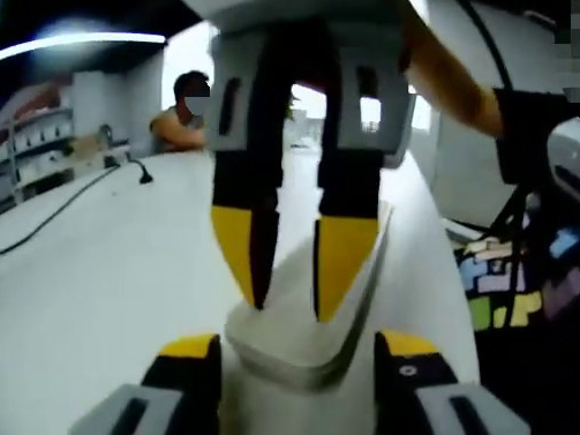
Q: Of point column 422, row 117 and point column 302, row 364, is the latter farther from the camera? (Y/N)
A: N
Q: Need to know how much deeper point column 451, row 337 is than point column 416, row 366. Measure in mm.
A: Point column 451, row 337 is 50 millimeters farther back.
Q: Which has the larger depth value, point column 302, row 283 or point column 141, row 190?
A: My answer is point column 141, row 190.
Q: Could you check if point column 231, row 70 is closer to the camera than 130 millimeters? (Y/N)
A: Y
Q: Using depth, how far is point column 141, row 190 from point column 231, row 70? Measure in mm.
A: Close to 457 millimeters.
Q: Please give distance of point column 422, row 117 from point column 416, row 366. Measure in mm.
A: Looks like 2350 millimeters.
